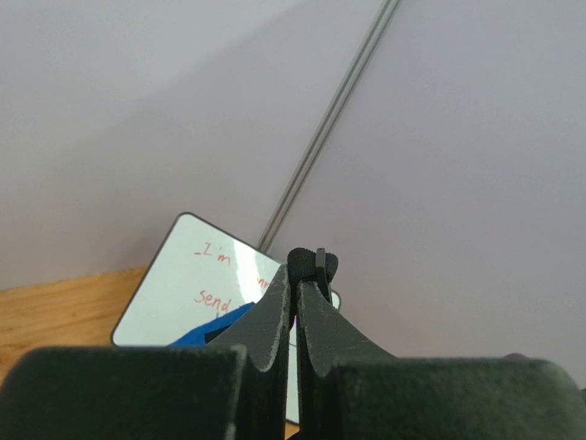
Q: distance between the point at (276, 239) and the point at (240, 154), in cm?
I'd say 36.2 cm.
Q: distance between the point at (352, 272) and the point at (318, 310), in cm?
I'd say 96.7 cm.
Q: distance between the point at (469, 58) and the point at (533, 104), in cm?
I'd say 16.4 cm.
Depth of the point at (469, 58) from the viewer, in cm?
The point at (469, 58) sits about 82.7 cm away.
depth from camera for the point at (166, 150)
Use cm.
Its depth is about 78.8 cm.
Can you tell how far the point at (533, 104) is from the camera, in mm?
About 757 mm.
